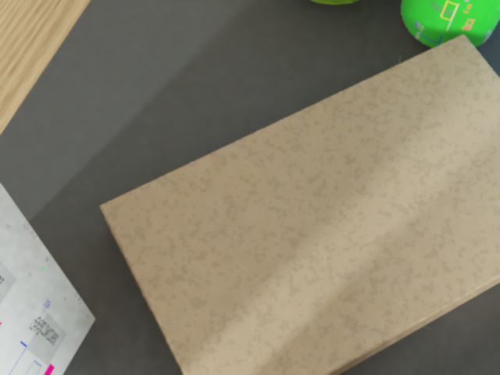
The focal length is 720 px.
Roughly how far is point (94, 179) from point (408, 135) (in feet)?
0.51

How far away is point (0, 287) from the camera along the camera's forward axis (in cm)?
22.6

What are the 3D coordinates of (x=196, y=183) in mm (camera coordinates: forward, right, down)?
(336, -25, -2)

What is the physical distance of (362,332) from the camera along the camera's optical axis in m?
0.31

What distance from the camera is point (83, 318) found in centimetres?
31.7

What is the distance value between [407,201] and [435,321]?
58mm

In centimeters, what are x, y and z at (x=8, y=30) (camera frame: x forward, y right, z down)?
(122.7, -40.9, -26.6)

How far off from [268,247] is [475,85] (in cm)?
13.5

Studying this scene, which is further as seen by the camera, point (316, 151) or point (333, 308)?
point (316, 151)

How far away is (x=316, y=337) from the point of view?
30.7 centimetres

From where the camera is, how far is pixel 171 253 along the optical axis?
0.32 m

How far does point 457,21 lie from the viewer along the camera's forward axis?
1.222 feet

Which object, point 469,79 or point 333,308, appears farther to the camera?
point 469,79

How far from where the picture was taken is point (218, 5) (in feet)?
1.35

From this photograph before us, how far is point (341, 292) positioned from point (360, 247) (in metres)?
0.02

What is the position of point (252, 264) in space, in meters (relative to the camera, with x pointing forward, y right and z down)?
(0.320, 0.001, 0.034)

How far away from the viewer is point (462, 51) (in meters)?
0.37

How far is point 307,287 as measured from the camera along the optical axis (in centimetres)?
31.6

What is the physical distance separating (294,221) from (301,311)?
0.04 metres

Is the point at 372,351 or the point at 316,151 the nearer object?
the point at 372,351

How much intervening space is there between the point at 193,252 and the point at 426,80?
146 millimetres
